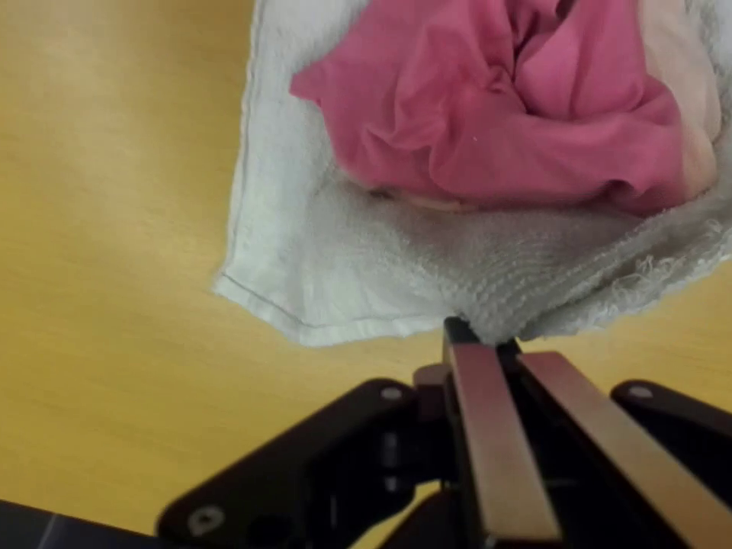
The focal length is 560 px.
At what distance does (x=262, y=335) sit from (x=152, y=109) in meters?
0.20

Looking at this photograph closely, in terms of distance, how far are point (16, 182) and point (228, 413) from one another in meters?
0.27

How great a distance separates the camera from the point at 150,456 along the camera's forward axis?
0.58m

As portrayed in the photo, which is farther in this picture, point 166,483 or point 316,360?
point 166,483

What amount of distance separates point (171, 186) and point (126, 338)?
0.16 m

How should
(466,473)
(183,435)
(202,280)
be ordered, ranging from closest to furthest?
(466,473) < (202,280) < (183,435)

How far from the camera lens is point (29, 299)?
1.717 ft

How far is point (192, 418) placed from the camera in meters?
0.54

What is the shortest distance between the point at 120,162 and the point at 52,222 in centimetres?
9.4

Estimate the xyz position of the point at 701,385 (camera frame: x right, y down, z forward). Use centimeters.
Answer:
(26.0, 8.6, 43.0)

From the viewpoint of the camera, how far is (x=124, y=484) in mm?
602

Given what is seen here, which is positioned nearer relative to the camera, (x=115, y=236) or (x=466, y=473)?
(x=466, y=473)

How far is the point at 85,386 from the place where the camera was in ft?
1.82

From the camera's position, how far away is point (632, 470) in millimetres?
88

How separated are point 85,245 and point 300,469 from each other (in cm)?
45.9

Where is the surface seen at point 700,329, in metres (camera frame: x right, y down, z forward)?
(0.248, 0.041, 0.411)

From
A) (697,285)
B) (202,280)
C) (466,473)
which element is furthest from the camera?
(202,280)

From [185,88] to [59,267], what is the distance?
0.692ft

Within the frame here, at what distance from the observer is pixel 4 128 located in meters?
0.46

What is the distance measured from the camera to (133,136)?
43.6 cm

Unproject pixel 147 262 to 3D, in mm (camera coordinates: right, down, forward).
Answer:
(-186, -10, 481)

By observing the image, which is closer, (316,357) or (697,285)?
(697,285)

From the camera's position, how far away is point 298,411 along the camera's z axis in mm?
515
